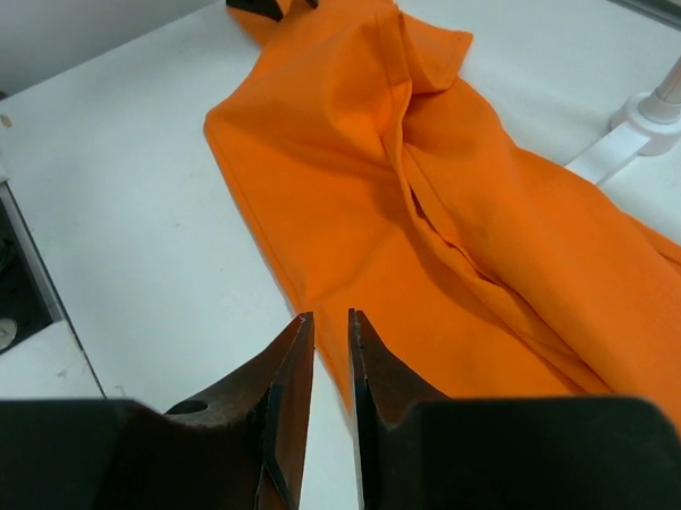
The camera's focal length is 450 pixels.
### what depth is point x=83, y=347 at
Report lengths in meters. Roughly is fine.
0.36

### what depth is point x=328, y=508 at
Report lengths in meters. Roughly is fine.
0.28

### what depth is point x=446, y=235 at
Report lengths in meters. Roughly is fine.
0.33

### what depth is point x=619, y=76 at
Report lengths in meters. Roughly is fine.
0.47

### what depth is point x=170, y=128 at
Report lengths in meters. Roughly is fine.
0.50

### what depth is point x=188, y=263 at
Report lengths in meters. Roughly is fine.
0.40

